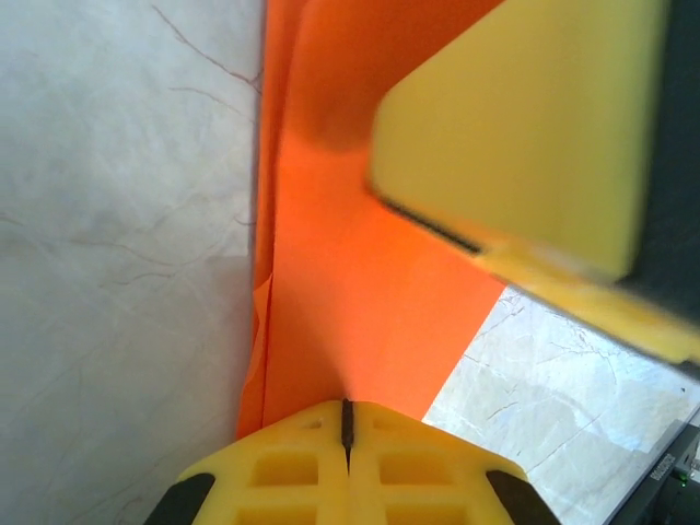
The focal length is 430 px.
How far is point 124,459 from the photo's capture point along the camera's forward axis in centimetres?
6.6

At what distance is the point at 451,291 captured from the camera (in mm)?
110

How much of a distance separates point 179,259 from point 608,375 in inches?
8.85

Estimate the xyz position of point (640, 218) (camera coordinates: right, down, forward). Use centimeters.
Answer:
(2.6, -0.4, 3.7)

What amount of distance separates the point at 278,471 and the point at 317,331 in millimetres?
26

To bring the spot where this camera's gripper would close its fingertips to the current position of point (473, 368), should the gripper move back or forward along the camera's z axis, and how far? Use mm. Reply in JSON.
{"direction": "forward", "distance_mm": 35}

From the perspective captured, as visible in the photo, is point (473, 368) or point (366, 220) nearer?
point (366, 220)

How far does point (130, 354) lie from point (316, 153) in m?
0.045

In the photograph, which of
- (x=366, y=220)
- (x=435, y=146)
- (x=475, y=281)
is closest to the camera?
(x=435, y=146)

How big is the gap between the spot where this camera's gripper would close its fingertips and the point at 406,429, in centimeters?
2.1

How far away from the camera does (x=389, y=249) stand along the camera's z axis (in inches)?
3.68

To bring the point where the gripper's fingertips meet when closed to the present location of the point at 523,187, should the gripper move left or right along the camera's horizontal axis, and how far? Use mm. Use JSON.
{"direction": "right", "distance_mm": 18}

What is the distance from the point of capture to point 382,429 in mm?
77

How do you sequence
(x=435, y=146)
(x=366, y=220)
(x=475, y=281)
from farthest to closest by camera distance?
1. (x=475, y=281)
2. (x=366, y=220)
3. (x=435, y=146)

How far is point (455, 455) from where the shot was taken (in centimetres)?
6.7

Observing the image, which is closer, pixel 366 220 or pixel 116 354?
pixel 116 354

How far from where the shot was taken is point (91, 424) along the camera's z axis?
0.062 m

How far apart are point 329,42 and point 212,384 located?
6.2cm

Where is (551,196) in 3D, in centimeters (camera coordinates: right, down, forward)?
(2.0, -0.7, 4.1)

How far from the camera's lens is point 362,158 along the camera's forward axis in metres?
0.083

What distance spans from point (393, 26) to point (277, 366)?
0.224ft

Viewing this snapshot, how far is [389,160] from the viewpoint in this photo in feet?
0.206

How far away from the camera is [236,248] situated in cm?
7.1

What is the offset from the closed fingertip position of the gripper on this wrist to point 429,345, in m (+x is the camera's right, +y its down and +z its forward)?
(0.021, -0.015, 0.016)

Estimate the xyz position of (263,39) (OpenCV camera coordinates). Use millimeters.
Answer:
(-13, -35, 67)

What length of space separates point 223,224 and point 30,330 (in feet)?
0.097

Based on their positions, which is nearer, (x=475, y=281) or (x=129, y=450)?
(x=129, y=450)
